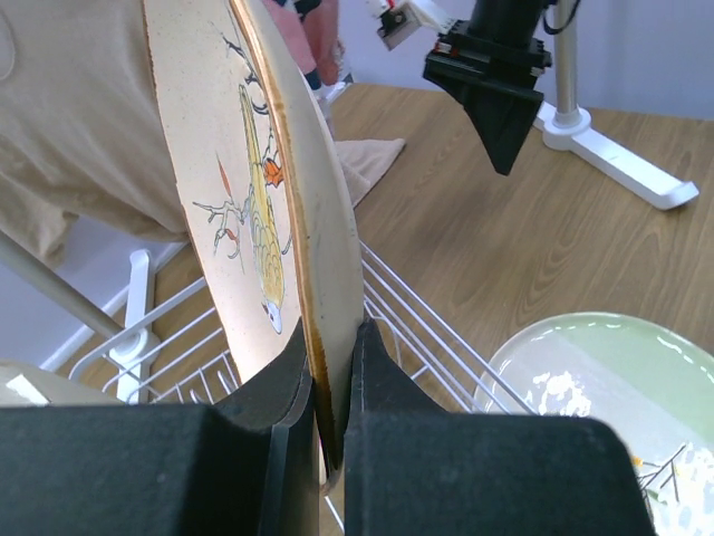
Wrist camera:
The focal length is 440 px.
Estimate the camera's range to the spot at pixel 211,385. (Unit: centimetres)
50.6 cm
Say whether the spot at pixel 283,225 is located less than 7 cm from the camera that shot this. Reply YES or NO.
NO
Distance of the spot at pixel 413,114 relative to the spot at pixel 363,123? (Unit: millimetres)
90 mm
